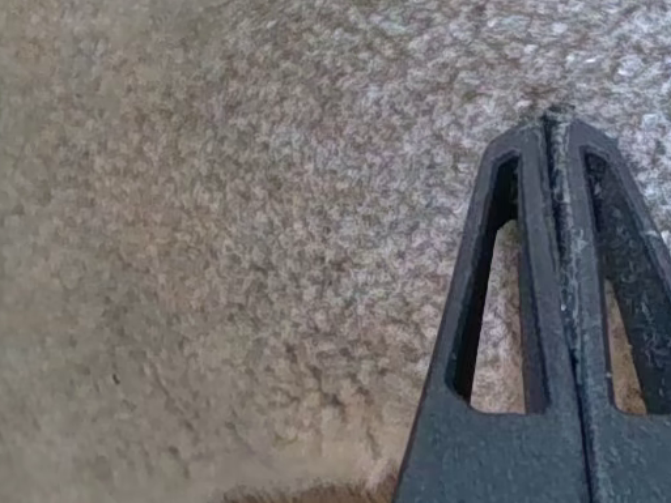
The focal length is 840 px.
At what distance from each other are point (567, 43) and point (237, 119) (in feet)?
0.19

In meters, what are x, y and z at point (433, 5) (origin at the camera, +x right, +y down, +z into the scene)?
(0.014, -0.034, 0.115)

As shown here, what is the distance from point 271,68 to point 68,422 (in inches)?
4.35

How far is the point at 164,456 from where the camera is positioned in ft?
0.63

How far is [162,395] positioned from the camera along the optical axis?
0.598 feet

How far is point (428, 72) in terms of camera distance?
0.12m

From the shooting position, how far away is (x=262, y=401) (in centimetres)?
16.6

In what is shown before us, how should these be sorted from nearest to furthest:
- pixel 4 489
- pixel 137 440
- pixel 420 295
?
pixel 420 295
pixel 137 440
pixel 4 489

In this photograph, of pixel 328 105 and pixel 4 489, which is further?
pixel 4 489

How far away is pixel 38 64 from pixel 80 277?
0.04m

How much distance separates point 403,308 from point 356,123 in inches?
1.22

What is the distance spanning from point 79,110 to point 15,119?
0.057 feet

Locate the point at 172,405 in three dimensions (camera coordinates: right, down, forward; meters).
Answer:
(-0.032, 0.031, 0.182)

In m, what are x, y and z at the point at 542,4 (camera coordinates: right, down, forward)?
(0.027, -0.033, 0.108)

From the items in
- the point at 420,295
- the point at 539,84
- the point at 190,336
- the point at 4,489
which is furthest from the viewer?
the point at 4,489

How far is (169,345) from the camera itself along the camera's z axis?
6.84 inches

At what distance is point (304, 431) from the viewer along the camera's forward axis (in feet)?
0.54

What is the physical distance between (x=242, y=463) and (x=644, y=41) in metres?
0.12

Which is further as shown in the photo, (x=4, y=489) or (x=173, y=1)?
(x=4, y=489)

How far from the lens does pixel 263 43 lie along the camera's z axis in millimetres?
133

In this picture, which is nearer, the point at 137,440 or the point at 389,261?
the point at 389,261

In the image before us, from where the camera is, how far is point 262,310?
0.510 ft

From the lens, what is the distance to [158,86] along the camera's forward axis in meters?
0.15
